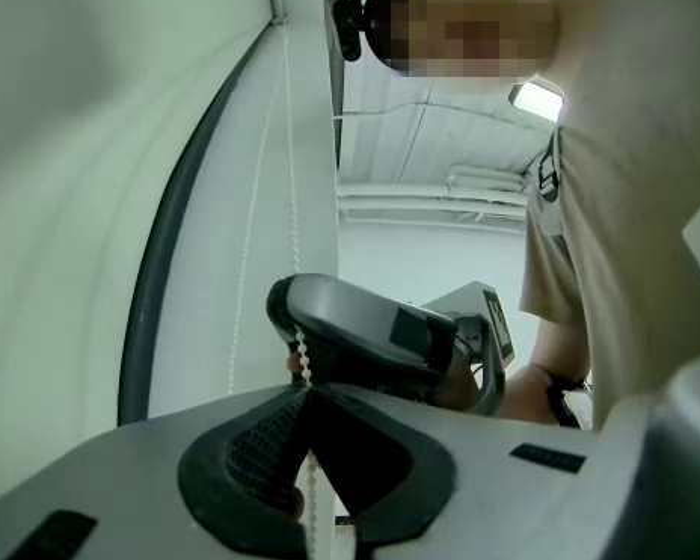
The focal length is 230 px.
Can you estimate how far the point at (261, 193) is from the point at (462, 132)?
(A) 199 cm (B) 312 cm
A
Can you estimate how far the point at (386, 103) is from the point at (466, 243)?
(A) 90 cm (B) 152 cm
B
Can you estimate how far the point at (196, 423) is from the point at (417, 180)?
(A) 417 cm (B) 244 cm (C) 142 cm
B
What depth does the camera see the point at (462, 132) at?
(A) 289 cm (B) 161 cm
B
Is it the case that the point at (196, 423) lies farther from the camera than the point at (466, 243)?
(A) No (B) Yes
A
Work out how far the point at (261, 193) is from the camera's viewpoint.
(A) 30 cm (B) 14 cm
A
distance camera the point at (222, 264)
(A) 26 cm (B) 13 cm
A
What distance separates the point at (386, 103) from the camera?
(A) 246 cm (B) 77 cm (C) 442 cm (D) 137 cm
D
